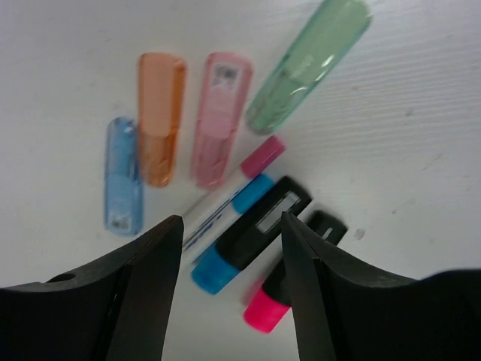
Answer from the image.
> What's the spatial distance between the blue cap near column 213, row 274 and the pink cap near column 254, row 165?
Approx. 3.3 inches
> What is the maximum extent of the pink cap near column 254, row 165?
Approx. 1.2 inches
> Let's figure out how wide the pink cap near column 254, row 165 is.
Approx. 0.5 inches
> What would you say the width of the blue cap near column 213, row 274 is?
Approx. 1.0 inches
